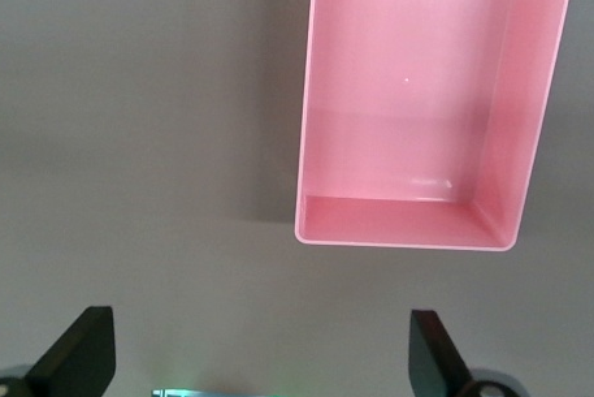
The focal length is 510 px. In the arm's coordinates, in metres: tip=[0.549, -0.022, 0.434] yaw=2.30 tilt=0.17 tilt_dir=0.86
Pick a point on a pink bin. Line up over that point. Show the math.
Pink bin: at (538, 96)
Going straight down, the gripper lands at: (279, 83)
Gap right in the image ≈ 0.260 m
Gap up in the image ≈ 0.000 m
Image right, in the arm's axes = (cos(yaw), sin(yaw)) = (cos(2.30), sin(2.30)) = (-0.666, 0.746)
Image up, in the arm's axes = (-sin(yaw), cos(yaw)) = (-0.746, -0.666)
Move = gap right × image right + gap up × image up = 0.260 × (-0.666, 0.746) + 0.000 × (-0.746, -0.666) = (-0.173, 0.194) m
Goal = tip + move = (0.549, -0.022) + (-0.173, 0.194) = (0.376, 0.172) m
Distance to move = √((-0.173)² + 0.194²) = 0.260 m
Lined up before the move (within 0.02 m)? 0.260 ≥ 0.02, so no
